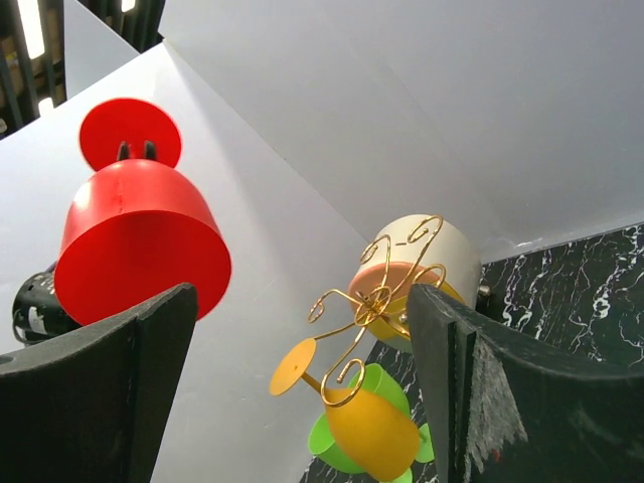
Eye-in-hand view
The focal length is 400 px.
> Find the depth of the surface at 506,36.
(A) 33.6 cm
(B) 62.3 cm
(B) 62.3 cm
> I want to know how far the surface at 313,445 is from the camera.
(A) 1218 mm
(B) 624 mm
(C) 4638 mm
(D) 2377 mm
(B) 624 mm
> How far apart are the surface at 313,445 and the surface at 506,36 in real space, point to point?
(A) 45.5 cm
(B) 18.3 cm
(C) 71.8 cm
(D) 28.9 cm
(C) 71.8 cm
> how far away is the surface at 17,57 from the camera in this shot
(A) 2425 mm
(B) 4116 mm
(A) 2425 mm
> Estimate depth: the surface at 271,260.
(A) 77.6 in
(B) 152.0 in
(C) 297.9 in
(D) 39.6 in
(D) 39.6 in
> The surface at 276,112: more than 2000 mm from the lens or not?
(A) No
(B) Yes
(A) No
